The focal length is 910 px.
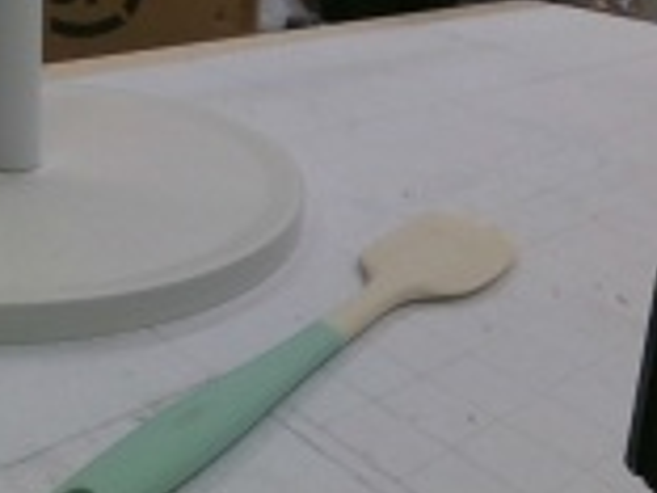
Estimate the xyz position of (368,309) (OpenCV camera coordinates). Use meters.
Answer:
(0.011, 0.019, 0.277)

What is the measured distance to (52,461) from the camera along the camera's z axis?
197 millimetres

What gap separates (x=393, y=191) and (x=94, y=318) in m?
0.168

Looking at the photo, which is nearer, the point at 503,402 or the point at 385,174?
the point at 503,402

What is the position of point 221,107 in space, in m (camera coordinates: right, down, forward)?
(-0.056, -0.071, 0.463)

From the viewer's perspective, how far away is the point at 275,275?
0.299 m

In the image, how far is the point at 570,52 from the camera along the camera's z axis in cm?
67.4

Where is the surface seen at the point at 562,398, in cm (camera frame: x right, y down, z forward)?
(6.0, 4.0, 25.4)

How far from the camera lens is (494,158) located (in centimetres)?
43.4

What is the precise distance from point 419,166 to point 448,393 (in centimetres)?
18.2

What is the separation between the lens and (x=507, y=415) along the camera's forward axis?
0.794 feet

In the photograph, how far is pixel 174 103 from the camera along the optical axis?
1.345ft

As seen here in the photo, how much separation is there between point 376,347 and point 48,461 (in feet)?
0.341

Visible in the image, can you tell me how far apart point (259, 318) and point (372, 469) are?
2.88 inches

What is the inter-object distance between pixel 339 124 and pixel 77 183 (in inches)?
6.89

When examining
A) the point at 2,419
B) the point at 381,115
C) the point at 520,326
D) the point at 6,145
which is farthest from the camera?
the point at 381,115

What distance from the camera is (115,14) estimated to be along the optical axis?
1853 millimetres

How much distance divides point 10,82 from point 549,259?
0.651 feet

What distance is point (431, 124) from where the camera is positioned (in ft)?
1.561

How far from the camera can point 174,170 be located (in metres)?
0.338

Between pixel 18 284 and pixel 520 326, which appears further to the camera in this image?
pixel 520 326

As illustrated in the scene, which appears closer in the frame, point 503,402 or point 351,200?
point 503,402

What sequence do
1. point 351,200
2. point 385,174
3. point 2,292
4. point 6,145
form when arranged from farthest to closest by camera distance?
point 385,174, point 351,200, point 6,145, point 2,292
